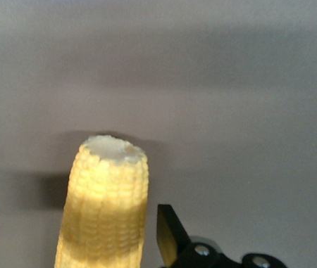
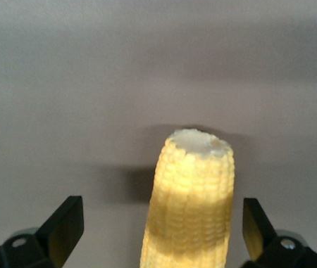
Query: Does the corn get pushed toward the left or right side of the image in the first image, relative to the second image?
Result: left
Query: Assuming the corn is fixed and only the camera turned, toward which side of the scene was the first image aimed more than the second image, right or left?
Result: right
